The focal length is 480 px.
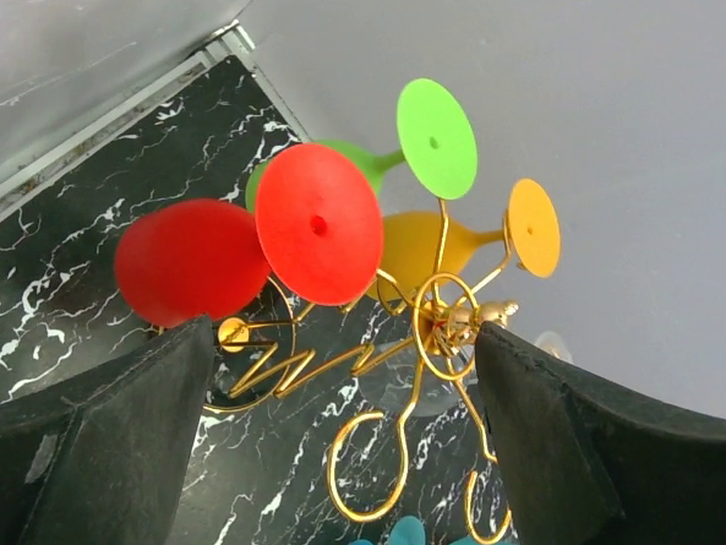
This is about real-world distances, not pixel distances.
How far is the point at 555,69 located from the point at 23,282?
516mm

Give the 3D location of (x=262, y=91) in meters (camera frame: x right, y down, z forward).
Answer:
(-0.124, -0.224, 0.586)

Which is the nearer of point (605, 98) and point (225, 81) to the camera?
point (605, 98)

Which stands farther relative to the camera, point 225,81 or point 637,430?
point 225,81

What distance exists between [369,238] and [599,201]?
406 millimetres

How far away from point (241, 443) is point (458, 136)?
1.252ft

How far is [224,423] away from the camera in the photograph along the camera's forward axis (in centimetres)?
49.3

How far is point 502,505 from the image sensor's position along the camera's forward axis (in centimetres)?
81.1

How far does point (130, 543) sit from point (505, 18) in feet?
1.62

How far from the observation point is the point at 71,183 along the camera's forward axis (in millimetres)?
423

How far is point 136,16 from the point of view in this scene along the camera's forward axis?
0.32m

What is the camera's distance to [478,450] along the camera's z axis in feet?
2.57

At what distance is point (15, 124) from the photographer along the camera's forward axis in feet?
1.10

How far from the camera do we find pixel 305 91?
0.60m

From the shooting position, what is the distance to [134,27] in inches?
13.15

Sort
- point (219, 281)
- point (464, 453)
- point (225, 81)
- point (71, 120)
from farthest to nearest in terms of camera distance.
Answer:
1. point (464, 453)
2. point (225, 81)
3. point (71, 120)
4. point (219, 281)

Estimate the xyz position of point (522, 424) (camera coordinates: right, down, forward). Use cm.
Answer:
(3.6, 3.4, 10.9)

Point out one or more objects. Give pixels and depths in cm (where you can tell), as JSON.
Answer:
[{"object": "orange glass", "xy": [420, 248]}, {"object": "red glass", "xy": [196, 260]}, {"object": "rack", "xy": [445, 328], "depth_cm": 28.9}]
